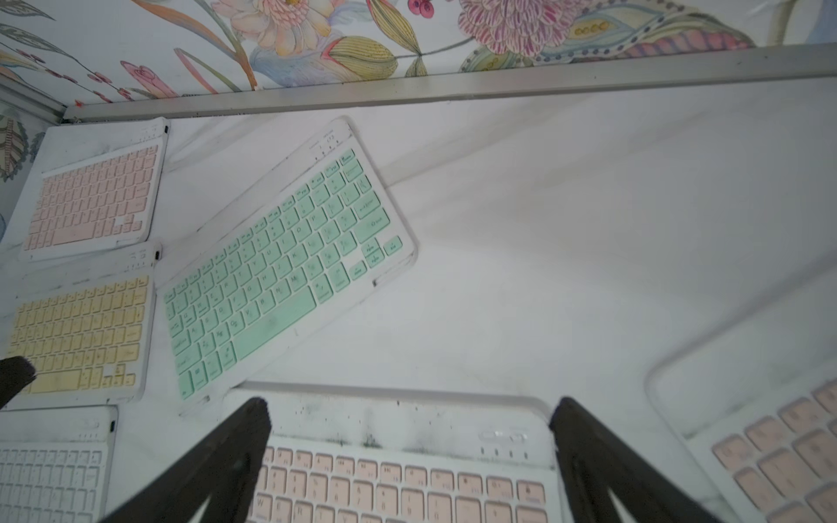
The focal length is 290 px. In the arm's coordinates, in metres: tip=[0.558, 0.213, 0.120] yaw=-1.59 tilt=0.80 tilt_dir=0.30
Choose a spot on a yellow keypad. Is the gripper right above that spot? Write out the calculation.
Yellow keypad: at (76, 333)
Where the gripper would land: (459, 380)
Error right in the picture ≈ -0.419 m
Error up in the picture ≈ 0.026 m
Picture right, in the arm's axes = (cos(yaw), sin(yaw)) = (cos(-1.59), sin(-1.59)) = (-0.019, -1.000)
Picture up, in the arm's axes = (-sin(yaw), cos(yaw)) = (1.000, -0.019)
Move = error right · picture right + error up · picture up = -0.419 · (-0.019, -1.000) + 0.026 · (1.000, -0.019) = (0.034, 0.419) m
Goal = tip + move = (0.558, 0.213) + (0.034, 0.419) = (0.592, 0.632) m
Length of the move = √(0.034² + 0.419²) = 0.420 m
Lined up (within 0.02 m)? 0.420 ≥ 0.02, so no
